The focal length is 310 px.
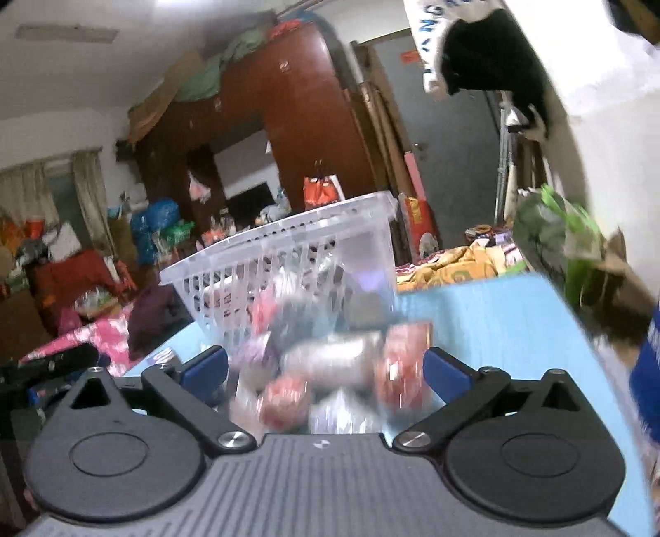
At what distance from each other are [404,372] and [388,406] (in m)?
0.025

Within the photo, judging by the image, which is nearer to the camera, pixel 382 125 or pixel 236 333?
pixel 236 333

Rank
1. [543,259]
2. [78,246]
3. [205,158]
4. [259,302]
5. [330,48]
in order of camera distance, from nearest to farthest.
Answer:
[259,302] < [543,259] < [330,48] < [78,246] < [205,158]

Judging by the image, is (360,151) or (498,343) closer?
(498,343)

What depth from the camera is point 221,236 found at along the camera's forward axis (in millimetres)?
3088

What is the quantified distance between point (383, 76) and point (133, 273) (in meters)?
3.431

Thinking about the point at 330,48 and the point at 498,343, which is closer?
the point at 498,343

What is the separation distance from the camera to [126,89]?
9.276ft

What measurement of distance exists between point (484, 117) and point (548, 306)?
2.460 m

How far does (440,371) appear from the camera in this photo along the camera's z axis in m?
0.107

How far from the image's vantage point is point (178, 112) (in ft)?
8.765

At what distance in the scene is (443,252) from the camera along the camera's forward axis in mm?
1151

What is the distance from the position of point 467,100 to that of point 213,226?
280.8cm

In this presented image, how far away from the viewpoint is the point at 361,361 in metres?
0.216

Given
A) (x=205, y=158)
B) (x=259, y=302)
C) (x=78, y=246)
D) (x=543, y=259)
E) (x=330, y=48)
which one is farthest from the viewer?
(x=205, y=158)

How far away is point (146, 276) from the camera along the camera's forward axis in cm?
310.6

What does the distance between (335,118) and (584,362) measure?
2403 millimetres

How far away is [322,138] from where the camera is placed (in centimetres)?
228.9

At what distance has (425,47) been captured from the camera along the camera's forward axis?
836 mm

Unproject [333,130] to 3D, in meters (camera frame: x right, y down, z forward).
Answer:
(0.050, -1.146, 2.229)

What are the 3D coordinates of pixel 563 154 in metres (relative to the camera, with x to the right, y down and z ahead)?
(0.902, -0.466, 0.846)

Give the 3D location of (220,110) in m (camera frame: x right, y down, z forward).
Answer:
(-1.006, -1.580, 2.508)

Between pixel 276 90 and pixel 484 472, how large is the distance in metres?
2.774
